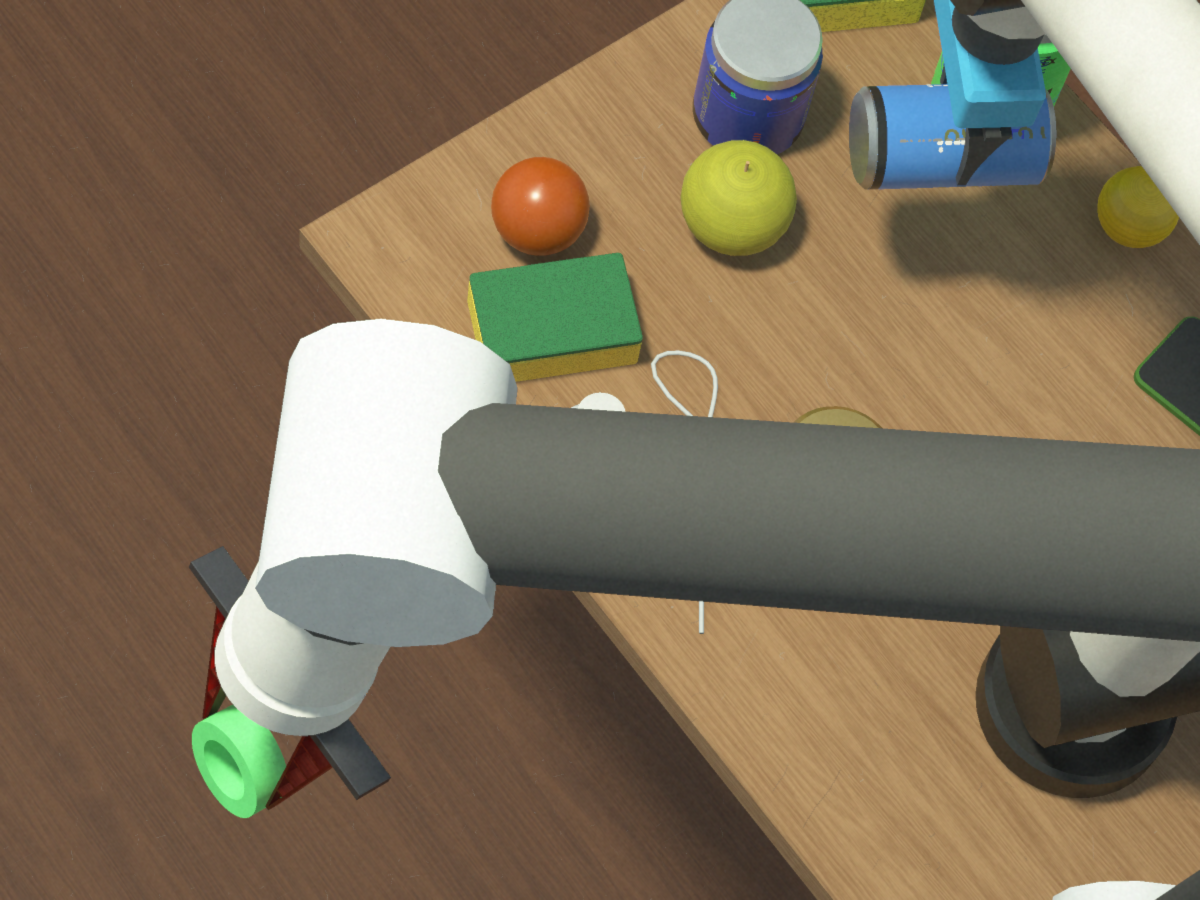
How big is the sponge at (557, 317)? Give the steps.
Real span ≈ 10.8 cm
Endpoints: (474, 330), (634, 306)
Span in pixels = √((634 - 474)² + (330 - 306)²) = 162 px
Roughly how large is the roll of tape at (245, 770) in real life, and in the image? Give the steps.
Real span ≈ 4.9 cm
Endpoints: (214, 715), (265, 804)
Span in pixels = √((265 - 214)² + (804 - 715)²) = 103 px
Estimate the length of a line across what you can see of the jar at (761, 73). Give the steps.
Real span ≈ 7.9 cm
Endpoints: (701, 61), (815, 85)
Span in pixels = √((815 - 701)² + (85 - 61)²) = 116 px
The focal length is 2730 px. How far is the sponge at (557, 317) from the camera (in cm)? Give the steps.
Depth = focal length · real span / span in pixels = 2730 · 10.8 / 162 = 182.0 cm
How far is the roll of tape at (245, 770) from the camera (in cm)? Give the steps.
Depth = focal length · real span / span in pixels = 2730 · 4.9 / 103 = 129.9 cm
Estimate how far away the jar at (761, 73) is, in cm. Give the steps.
Depth = focal length · real span / span in pixels = 2730 · 7.9 / 116 = 185.9 cm
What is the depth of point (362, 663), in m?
1.169
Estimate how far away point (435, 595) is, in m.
1.073
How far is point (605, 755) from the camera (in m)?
2.616
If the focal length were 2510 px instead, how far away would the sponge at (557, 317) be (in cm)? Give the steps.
Depth = focal length · real span / span in pixels = 2510 · 10.8 / 162 = 167.3 cm
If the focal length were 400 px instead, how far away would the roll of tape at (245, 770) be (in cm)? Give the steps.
Depth = focal length · real span / span in pixels = 400 · 4.9 / 103 = 19.0 cm
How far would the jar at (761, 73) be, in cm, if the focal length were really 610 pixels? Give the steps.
Depth = focal length · real span / span in pixels = 610 · 7.9 / 116 = 41.5 cm
